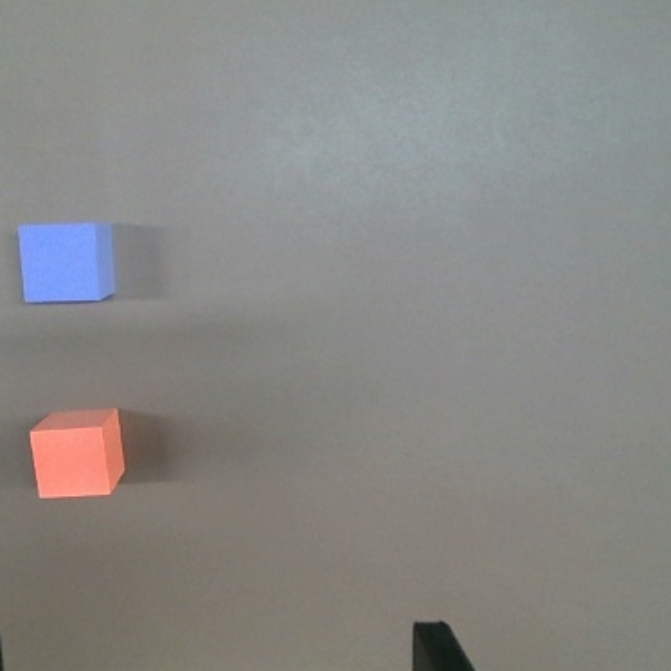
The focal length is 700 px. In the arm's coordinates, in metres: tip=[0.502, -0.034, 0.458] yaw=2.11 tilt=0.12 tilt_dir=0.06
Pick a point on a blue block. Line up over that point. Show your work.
Blue block: pixel (67, 258)
Spot straight below the gripper: (265, 334)
Gap right in the picture: about -0.152 m
Gap up in the picture: about 0.072 m
Picture right, in the arm's axes = (cos(yaw), sin(yaw)) = (cos(2.11), sin(2.11)) = (-0.513, 0.858)
Picture up, in the arm's axes = (-sin(yaw), cos(yaw)) = (-0.858, -0.513)
Move = gap right * picture right + gap up * picture up = -0.152 * (-0.513, 0.858) + 0.072 * (-0.858, -0.513) = (0.016, -0.167) m
New position = tip + move = (0.502, -0.034) + (0.016, -0.167) = (0.518, -0.201) m
Distance to move = sqrt(0.016^2 + (-0.167)^2) = 0.168 m
Lined up to begin with (within 0.02 m)? 0.168 >= 0.02, so no
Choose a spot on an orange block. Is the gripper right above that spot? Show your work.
Orange block: pixel (76, 447)
Spot straight below the gripper: (265, 334)
Gap right in the picture: about -0.158 m
Gap up in the picture: about -0.084 m
Picture right, in the arm's axes = (cos(yaw), sin(yaw)) = (cos(2.11), sin(2.11)) = (-0.513, 0.858)
Picture up, in the arm's axes = (-sin(yaw), cos(yaw)) = (-0.858, -0.513)
Move = gap right * picture right + gap up * picture up = -0.158 * (-0.513, 0.858) + (-0.084) * (-0.858, -0.513) = (0.153, -0.092) m
New position = tip + move = (0.502, -0.034) + (0.153, -0.092) = (0.655, -0.126) m
Distance to move = sqrt(0.153^2 + (-0.092)^2) = 0.179 m
Lined up (within 0.02 m)? 0.179 >= 0.02, so no
